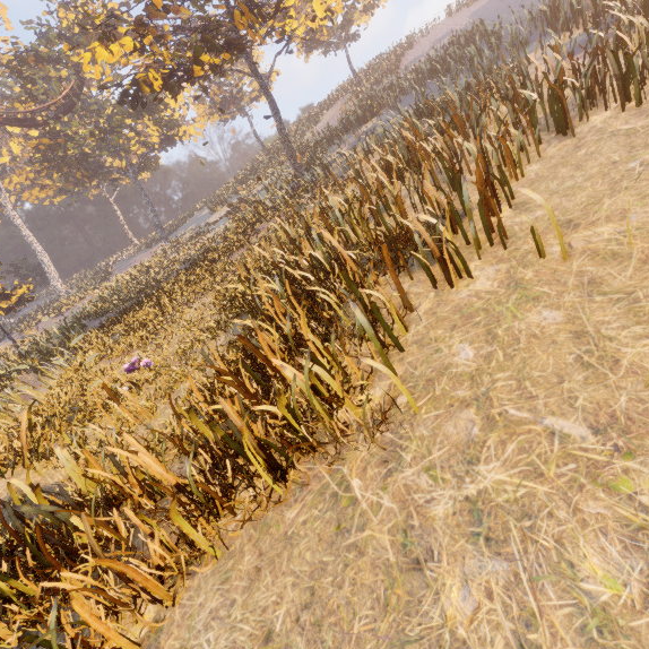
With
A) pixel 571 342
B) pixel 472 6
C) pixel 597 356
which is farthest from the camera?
pixel 472 6

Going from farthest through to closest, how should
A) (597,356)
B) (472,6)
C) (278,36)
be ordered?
(472,6) → (278,36) → (597,356)

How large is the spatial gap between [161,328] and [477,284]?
35.7 ft

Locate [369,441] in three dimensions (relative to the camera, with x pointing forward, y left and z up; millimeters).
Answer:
(3686, -461, -1211)

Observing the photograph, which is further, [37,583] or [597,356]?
[37,583]

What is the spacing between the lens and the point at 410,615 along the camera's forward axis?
2.30m

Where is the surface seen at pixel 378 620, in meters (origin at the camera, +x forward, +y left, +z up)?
(2.38, -0.36, -2.00)

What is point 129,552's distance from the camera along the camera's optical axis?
4.04 metres

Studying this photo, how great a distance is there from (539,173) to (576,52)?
8.46 meters

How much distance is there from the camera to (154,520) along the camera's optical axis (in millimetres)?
4214

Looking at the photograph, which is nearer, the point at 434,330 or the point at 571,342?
the point at 571,342

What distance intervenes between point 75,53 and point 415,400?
4102 cm

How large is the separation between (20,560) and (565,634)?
235 inches

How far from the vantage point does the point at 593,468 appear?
2.42 meters

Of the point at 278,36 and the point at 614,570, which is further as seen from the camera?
the point at 278,36

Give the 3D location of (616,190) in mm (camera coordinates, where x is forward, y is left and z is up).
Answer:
(4810, -3874, 1766)

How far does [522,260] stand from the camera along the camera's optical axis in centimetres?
470

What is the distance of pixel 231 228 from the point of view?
19034 mm

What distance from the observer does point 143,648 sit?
291 centimetres

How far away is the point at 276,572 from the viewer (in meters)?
3.07

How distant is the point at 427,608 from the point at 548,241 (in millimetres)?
4431

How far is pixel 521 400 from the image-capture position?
3.11 meters

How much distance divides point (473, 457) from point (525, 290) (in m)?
2.28
